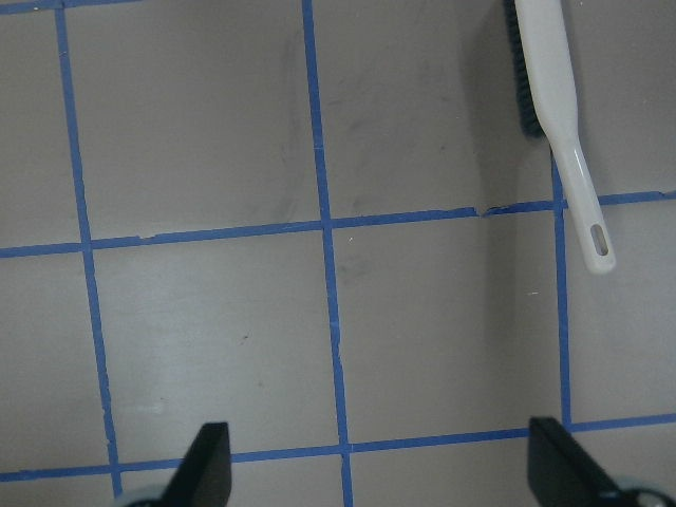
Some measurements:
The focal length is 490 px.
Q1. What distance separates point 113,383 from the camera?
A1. The distance from the camera to point 113,383 is 51.2 cm.

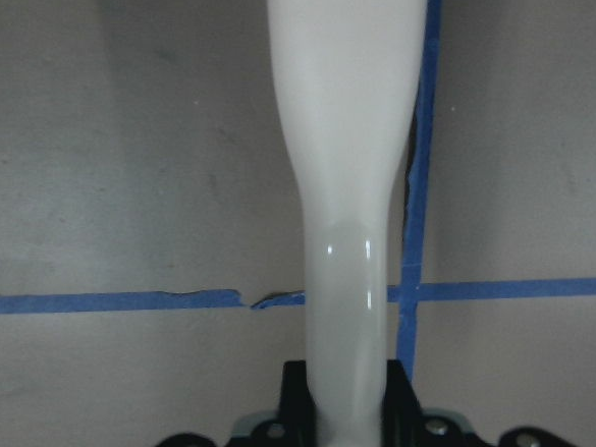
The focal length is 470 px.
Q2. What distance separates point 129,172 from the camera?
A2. The distance from the camera to point 129,172 is 21.3 cm.

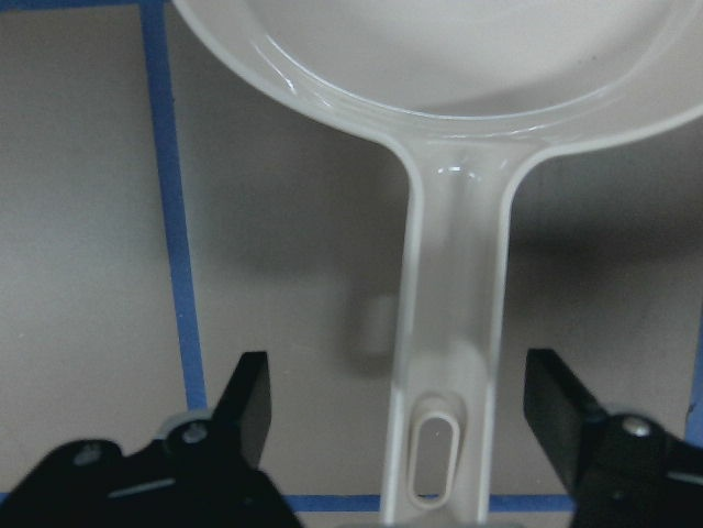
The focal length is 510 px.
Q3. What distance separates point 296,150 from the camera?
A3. The distance from the camera to point 296,150 is 22.0 cm.

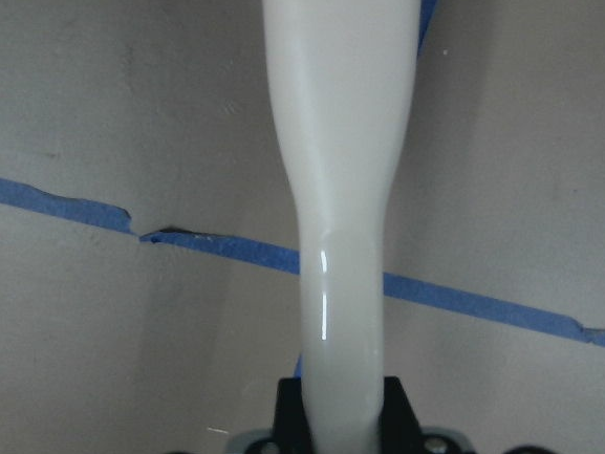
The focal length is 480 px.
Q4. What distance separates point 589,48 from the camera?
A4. The distance from the camera to point 589,48 is 17.0 cm.

